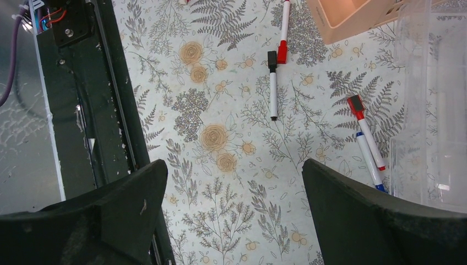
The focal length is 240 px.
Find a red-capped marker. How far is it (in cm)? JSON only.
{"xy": [354, 100], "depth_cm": 32.2}
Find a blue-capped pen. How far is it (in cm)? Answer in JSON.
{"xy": [373, 170], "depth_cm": 30.7}
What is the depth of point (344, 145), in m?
0.326
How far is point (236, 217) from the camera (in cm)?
33.6
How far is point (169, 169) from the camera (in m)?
0.364
